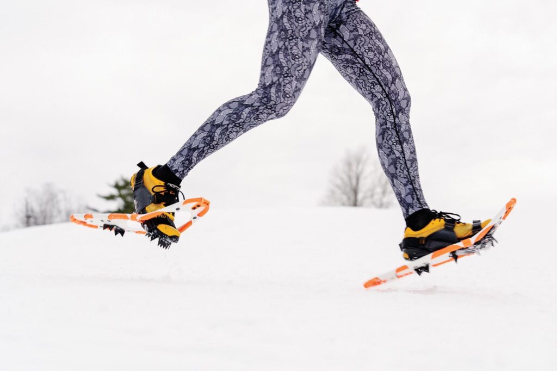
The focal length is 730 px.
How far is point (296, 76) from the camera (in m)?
2.198
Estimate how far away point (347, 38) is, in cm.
234.7
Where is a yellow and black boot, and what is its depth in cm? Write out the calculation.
Pixel: (434, 232)
Opposite edges: (402, 240), (489, 220)
Span in pixels = √((489 - 402)² + (240 - 220)²) = 89 px
True span ≈ 27.0 cm
Depth = focal length × true span / span in pixels = 730 × 27.0 / 89 = 221.5 cm
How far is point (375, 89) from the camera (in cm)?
237.3
